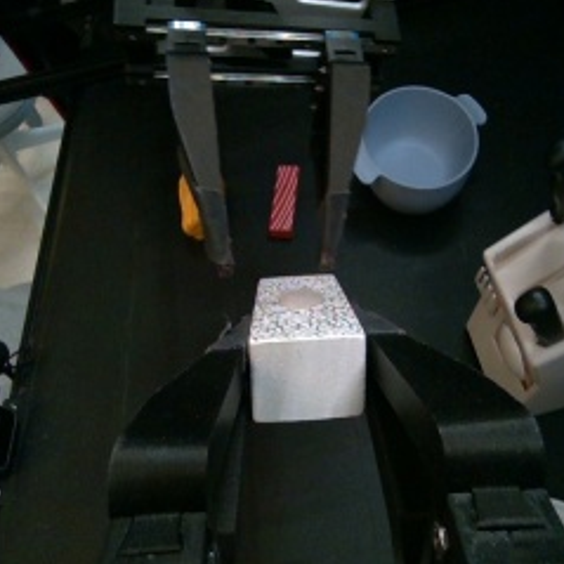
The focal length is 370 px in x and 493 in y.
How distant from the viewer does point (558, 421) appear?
1.007 feet

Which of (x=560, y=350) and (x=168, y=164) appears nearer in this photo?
(x=560, y=350)

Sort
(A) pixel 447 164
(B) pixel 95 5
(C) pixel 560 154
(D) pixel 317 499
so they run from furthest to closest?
(B) pixel 95 5 > (A) pixel 447 164 > (D) pixel 317 499 > (C) pixel 560 154

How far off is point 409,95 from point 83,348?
41.8 cm

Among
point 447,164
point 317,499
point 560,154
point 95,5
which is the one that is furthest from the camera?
point 95,5

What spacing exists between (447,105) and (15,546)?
53.4cm

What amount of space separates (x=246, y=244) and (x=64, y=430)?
0.229m

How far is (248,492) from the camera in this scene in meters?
0.314

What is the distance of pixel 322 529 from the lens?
296mm

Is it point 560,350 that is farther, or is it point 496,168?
point 496,168

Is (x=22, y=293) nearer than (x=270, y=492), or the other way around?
(x=270, y=492)

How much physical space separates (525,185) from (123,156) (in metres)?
0.507

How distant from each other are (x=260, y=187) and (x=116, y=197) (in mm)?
190

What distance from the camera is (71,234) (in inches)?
18.15

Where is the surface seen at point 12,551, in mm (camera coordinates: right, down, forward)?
(-230, 172, 315)

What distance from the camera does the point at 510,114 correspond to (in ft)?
1.521

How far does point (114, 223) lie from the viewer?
0.461 m

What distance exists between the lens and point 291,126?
1.639 feet

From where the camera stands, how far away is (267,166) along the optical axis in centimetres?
47.2

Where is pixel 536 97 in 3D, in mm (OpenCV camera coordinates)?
(329, -178, 471)

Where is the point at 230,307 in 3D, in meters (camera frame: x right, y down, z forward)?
(-0.054, 0.020, 0.390)

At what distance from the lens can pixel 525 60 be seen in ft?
1.659

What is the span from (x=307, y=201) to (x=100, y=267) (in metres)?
0.250
